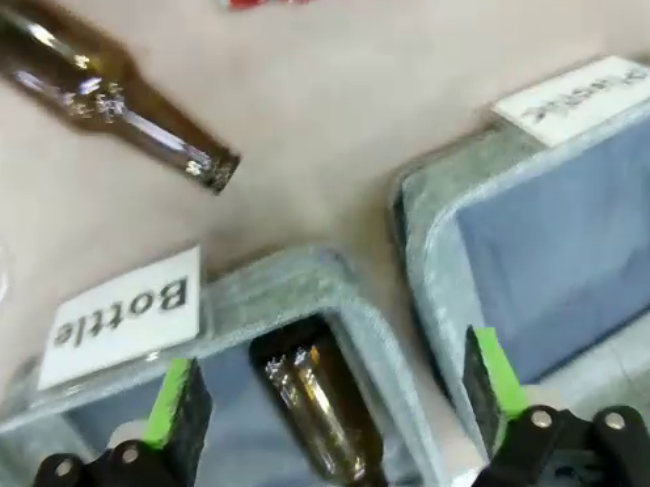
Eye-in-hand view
Query: Can you tell how far pixel (561,111) is from the camera? In centimeters, please. No need to be exact.
Result: 24 centimeters.
Query: From the camera's point of view, is pixel (585,312) or pixel (304,325) farther away?
Result: Pixel (585,312).
Query: Work out how far pixel (451,413) is from the camera's viewpoint. In centimeters, please. No need to be exact.
Result: 35 centimeters.
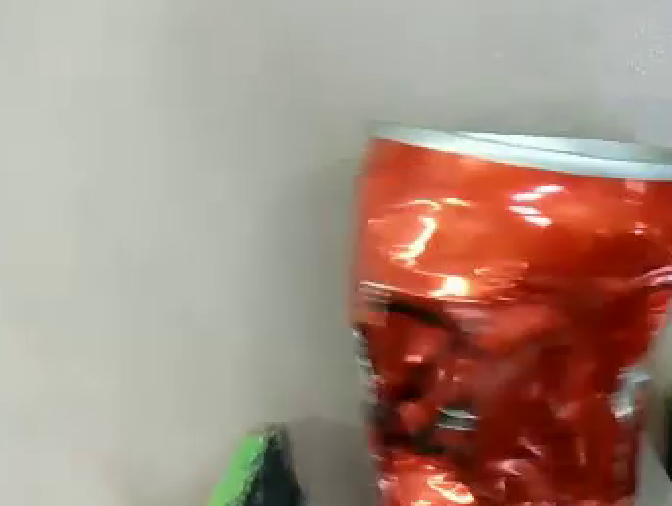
Query: Can you tell how far pixel (110,457) is from the camera? In centimeters, please. No need to be exact.
Result: 16 centimeters.
Query: From the camera's point of view, is pixel (132,234) or the crushed red can at (516,412) farther away?
Result: Pixel (132,234).
Query: Work out how far pixel (516,101) is from the camera's viewpoint. In centimeters, please. No need to be exact.
Result: 13 centimeters.
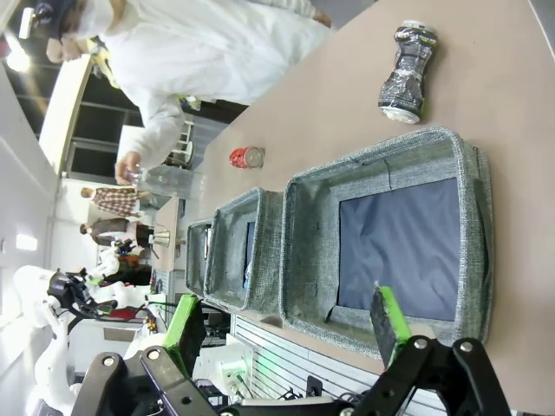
Query: Can you tell how far pixel (82,240) is from the camera? In centimeters, please. No need to be exact.
Result: 487 centimeters.
Query: From the camera's point of view, is pixel (30,48) or pixel (94,260) farther away?
Result: Pixel (94,260).
Query: Work out how far pixel (358,19) is from the camera's viewpoint. In centimeters, please. No need to be exact.
Result: 49 centimeters.
